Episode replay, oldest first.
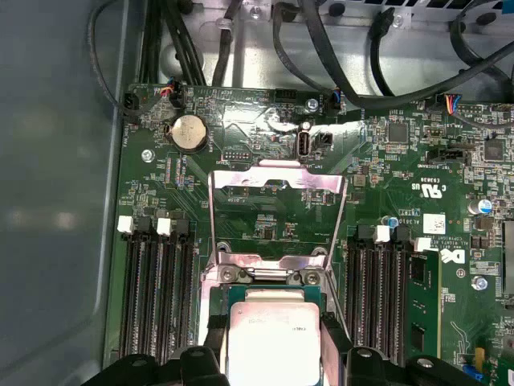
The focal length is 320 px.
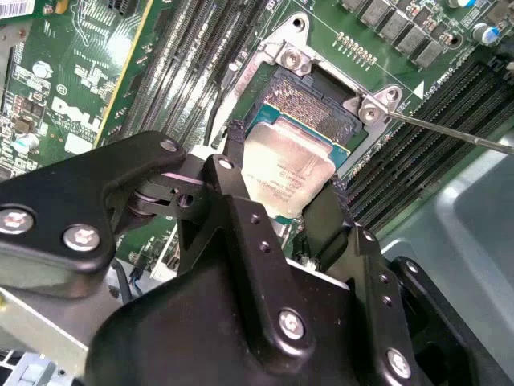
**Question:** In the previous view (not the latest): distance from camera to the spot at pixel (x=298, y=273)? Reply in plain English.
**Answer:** From the lens, the spot at pixel (x=298, y=273) is about 174 millimetres away.

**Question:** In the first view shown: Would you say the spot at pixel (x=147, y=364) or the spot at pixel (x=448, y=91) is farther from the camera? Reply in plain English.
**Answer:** Of the spot at pixel (x=147, y=364) and the spot at pixel (x=448, y=91), the more distant from the viewpoint is the spot at pixel (x=448, y=91).

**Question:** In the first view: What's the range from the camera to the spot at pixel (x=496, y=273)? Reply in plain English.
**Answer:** The spot at pixel (x=496, y=273) is at a depth of 182 millimetres.

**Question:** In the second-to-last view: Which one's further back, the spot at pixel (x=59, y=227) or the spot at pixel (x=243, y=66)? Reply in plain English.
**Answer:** Measured from the camera, the farther of the spot at pixel (x=59, y=227) and the spot at pixel (x=243, y=66) is the spot at pixel (x=243, y=66).

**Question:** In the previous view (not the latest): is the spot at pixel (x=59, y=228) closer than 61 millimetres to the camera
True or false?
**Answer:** false

